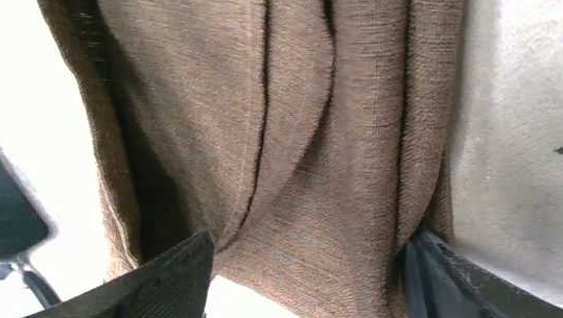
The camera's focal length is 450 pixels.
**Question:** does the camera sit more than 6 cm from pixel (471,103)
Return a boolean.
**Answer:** True

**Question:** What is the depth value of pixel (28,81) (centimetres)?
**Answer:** 28.4 cm

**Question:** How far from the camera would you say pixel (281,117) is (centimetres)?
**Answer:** 15.1 cm

